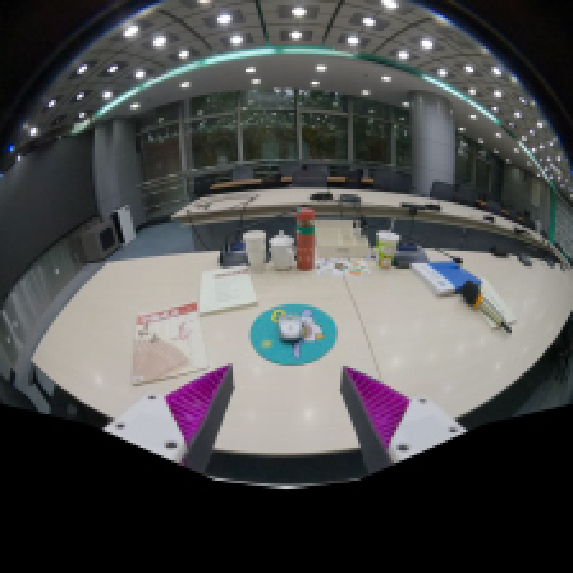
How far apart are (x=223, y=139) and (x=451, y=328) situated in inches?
210.00

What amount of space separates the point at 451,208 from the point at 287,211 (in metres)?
2.004

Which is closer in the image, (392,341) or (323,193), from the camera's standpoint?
(392,341)

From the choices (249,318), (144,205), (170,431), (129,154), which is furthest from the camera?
(144,205)

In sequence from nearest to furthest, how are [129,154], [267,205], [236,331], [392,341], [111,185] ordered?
1. [392,341]
2. [236,331]
3. [267,205]
4. [111,185]
5. [129,154]

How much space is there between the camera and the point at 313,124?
419.1 centimetres

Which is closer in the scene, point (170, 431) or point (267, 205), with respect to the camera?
point (170, 431)

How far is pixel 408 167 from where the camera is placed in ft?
15.552

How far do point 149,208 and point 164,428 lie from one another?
19.281 feet

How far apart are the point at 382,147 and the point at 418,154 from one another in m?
1.682

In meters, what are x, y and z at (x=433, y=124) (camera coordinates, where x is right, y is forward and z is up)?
(2.703, 2.523, 2.980)

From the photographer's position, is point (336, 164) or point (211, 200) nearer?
point (211, 200)

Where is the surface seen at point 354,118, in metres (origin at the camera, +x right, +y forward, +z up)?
(1.641, 4.117, 4.062)

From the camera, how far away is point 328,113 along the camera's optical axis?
4029 millimetres

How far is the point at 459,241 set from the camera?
9.213 feet

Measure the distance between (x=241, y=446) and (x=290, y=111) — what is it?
5591 mm

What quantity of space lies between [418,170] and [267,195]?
10.712 ft

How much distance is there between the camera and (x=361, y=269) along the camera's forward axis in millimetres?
824

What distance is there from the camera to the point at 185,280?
31.83 inches

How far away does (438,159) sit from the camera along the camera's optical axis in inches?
113.32

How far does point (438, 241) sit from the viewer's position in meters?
2.947

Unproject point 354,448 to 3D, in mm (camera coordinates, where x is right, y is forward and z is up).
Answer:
(119, 303, -289)

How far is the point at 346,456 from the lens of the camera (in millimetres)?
832
